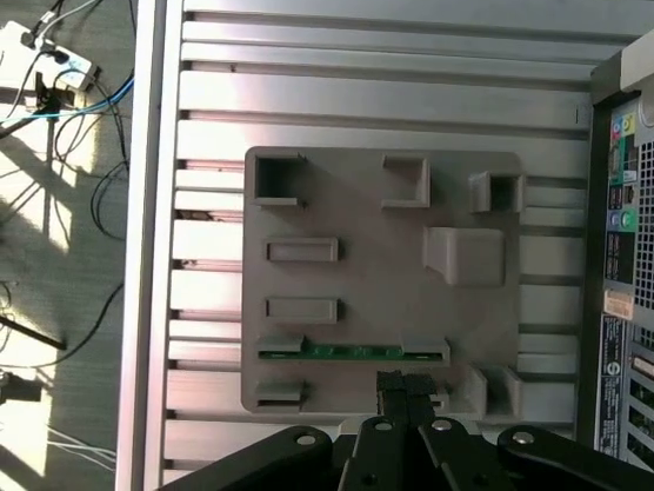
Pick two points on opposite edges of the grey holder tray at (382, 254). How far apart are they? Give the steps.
True size ≈ 21.6 cm
Opposite edges: (243, 283), (519, 288)
Size in pixels = sqrt((519 - 243)^2 + (288 - 283)^2) = 276 px
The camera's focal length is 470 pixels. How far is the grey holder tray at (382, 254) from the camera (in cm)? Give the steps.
Depth = focal length * true size / size in pixels = 470 * 21.6 / 276 = 36.8 cm
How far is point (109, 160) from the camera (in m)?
1.194
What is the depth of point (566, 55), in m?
0.378
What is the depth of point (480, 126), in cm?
37.6
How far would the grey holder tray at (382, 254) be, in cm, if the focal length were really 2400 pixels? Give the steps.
Depth = focal length * true size / size in pixels = 2400 * 21.6 / 276 = 187.8 cm
